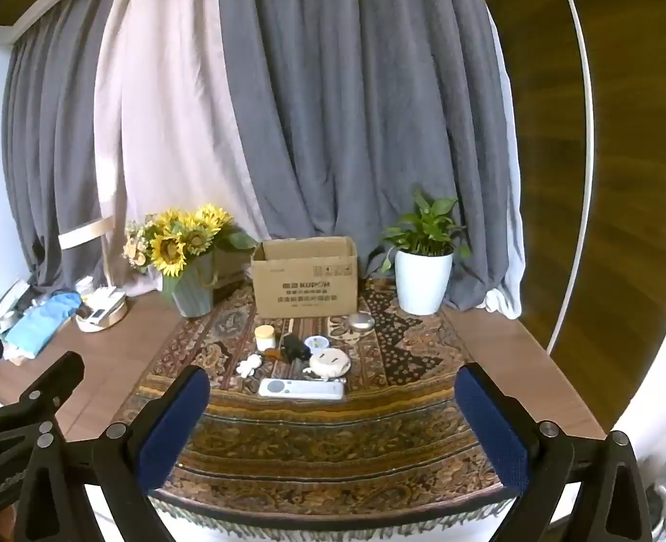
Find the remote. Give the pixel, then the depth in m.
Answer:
[302, 389], 0.458 m

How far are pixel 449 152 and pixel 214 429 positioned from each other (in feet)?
2.346

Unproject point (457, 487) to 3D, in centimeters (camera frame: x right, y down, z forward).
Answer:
(15.8, 27.1, 27.6)

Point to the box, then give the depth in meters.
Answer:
(305, 277), 0.637 meters

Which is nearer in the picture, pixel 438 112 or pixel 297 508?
pixel 297 508

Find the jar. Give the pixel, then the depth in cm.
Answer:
(265, 337), 56.2 cm

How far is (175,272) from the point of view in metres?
0.562

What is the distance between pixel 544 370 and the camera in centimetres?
45.8

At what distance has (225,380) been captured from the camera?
0.486 m

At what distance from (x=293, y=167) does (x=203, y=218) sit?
255 mm

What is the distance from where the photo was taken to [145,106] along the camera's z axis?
0.598m

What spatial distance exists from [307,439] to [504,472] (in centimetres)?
37.0

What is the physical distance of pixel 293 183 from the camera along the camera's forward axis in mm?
703

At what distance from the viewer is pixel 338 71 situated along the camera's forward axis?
58.8cm

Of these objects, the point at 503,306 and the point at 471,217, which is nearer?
the point at 471,217

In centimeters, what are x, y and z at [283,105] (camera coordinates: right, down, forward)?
(-12.0, -40.3, 63.4)

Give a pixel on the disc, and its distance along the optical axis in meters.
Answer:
[361, 322], 0.623 meters

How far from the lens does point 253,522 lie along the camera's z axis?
24.8cm

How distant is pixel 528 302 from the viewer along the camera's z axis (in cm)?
58.6

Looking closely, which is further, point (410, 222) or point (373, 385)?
point (410, 222)

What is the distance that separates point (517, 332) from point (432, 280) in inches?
9.64
